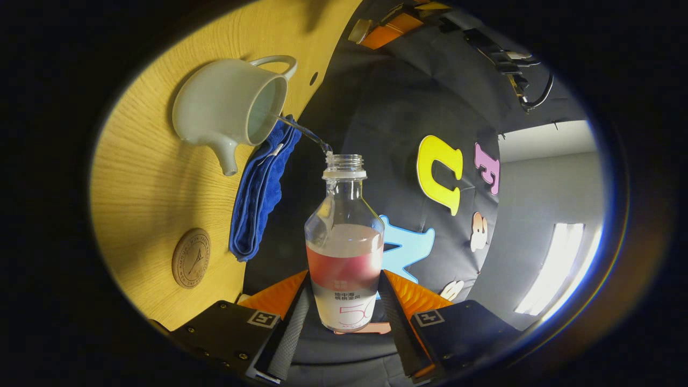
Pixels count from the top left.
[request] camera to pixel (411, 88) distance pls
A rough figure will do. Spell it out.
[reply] Sixty-seven centimetres
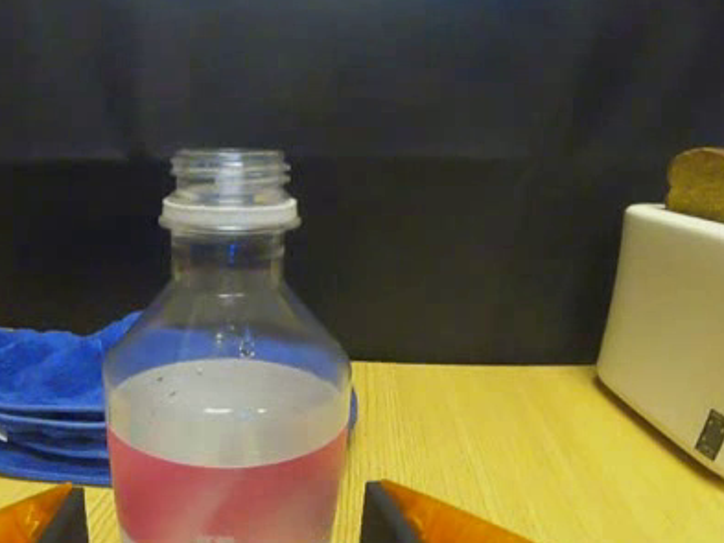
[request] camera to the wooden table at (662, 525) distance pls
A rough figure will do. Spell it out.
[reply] Twenty-six centimetres
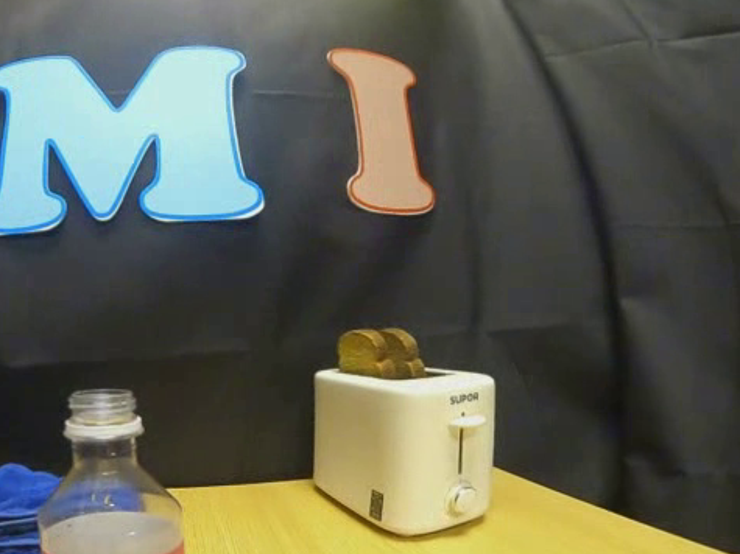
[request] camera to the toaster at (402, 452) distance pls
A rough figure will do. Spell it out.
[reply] Forty-two centimetres
